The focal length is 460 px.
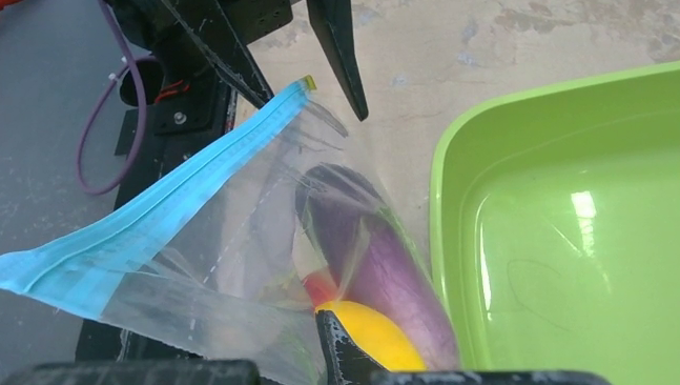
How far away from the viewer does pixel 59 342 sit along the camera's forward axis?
0.40 m

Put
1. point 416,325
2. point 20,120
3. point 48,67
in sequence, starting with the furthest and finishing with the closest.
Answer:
1. point 48,67
2. point 20,120
3. point 416,325

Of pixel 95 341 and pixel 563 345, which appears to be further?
pixel 95 341

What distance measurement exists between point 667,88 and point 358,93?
226 millimetres

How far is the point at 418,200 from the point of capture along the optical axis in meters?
0.40

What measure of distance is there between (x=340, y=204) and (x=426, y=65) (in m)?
0.31

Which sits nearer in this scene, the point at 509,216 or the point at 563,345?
the point at 563,345

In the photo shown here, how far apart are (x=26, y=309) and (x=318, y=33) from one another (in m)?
0.39

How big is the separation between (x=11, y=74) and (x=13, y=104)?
6.9cm

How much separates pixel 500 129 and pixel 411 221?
0.339ft

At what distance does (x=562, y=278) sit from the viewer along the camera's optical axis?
33.9cm

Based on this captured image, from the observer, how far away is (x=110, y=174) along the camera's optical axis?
1.610 feet

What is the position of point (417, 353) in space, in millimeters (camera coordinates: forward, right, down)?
(183, 31, 65)

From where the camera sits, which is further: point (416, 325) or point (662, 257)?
point (662, 257)

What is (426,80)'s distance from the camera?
1.531 feet

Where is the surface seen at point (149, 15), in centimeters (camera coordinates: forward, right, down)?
(43.3, -18.3, -17.0)

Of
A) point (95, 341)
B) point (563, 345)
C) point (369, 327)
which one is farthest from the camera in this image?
point (95, 341)

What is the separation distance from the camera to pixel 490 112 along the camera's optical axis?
0.34 metres

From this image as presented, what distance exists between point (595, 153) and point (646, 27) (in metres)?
0.16

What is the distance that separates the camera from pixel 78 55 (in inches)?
24.26

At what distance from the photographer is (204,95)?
1.688 feet

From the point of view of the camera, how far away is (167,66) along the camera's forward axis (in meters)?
0.51

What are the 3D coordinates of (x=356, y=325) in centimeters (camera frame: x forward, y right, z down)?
(17.8, 0.6, 5.2)
